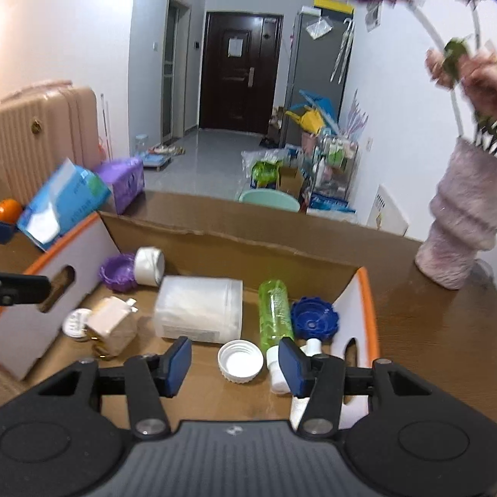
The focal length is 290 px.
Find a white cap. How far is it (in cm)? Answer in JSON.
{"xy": [239, 358], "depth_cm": 25.5}
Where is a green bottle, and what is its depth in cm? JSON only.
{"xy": [273, 306], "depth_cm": 28.6}
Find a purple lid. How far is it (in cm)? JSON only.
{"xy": [116, 271], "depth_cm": 32.8}
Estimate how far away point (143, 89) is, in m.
2.38
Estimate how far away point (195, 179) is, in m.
2.65
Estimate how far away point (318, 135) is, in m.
1.86
